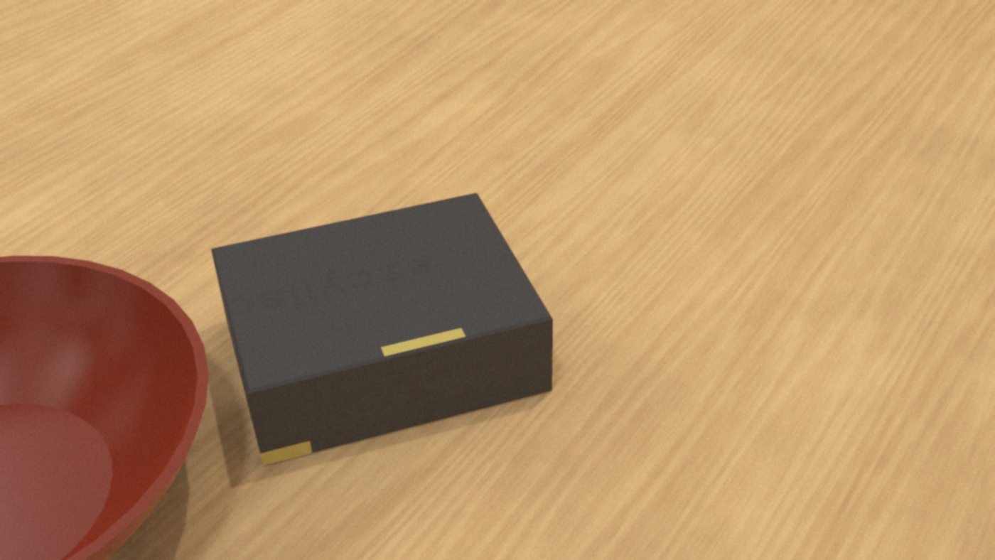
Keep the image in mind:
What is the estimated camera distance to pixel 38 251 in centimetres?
41.3

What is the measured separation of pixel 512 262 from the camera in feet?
1.157

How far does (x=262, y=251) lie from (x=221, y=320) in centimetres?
3.5

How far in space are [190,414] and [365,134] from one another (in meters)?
0.197

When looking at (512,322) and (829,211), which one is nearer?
(512,322)

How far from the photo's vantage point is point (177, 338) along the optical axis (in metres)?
0.326

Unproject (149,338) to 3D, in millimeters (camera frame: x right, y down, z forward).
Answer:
(-102, 17, 336)

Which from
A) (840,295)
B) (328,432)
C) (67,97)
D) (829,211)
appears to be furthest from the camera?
(67,97)

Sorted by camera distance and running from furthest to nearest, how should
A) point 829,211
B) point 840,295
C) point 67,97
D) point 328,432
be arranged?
point 67,97 > point 829,211 > point 840,295 > point 328,432

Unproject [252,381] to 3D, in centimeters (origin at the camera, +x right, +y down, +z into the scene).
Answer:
(-6.7, 2.8, 31.3)

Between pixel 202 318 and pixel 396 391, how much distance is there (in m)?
0.089

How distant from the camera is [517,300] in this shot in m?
0.338

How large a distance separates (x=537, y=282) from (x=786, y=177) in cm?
11.6

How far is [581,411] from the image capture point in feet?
1.129

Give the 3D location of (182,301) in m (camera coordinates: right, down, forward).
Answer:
(-0.107, 0.007, 0.389)

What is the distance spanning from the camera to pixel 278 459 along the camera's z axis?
329 mm

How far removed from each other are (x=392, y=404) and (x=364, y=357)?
19 mm

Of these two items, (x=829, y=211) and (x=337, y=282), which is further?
(x=829, y=211)

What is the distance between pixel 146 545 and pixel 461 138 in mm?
220

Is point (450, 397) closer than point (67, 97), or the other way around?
point (450, 397)

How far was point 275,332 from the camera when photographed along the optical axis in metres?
0.329

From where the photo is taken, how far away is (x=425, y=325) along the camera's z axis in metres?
0.330

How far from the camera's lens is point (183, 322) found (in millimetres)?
325
